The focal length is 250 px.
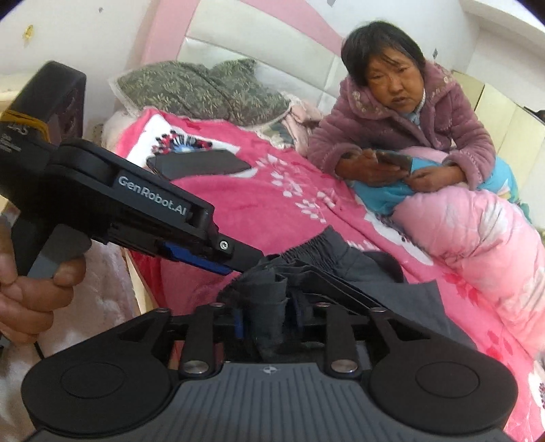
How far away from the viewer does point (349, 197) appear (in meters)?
0.538

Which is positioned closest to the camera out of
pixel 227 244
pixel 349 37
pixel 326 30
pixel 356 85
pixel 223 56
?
pixel 227 244

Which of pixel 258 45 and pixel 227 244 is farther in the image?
pixel 258 45

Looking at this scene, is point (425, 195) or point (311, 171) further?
point (311, 171)

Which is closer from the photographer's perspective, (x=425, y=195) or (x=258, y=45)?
(x=425, y=195)

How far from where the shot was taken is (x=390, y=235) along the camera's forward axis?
45.4 centimetres

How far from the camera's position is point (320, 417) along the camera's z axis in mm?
40

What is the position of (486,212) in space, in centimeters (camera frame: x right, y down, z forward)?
(45.4, -4.5, 39.1)

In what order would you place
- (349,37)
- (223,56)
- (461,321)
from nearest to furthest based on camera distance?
(461,321) → (349,37) → (223,56)

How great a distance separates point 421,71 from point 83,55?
3.029ft

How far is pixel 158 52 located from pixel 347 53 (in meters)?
0.510

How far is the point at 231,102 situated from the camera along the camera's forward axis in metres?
0.589

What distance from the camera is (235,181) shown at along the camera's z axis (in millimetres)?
335

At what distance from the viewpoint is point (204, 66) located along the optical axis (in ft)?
1.933

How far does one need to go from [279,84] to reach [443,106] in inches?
22.30

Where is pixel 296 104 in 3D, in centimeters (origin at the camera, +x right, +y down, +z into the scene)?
(7.7, -37.5, 67.4)

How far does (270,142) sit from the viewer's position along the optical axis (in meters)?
0.636

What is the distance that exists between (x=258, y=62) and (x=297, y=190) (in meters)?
0.593

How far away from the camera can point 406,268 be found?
1.214ft

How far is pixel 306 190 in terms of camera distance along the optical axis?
1.425 ft

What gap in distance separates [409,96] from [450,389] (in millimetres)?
623

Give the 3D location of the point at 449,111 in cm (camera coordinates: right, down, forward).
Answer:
(47.6, -32.5, 49.7)

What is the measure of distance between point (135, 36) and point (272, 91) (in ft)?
1.551
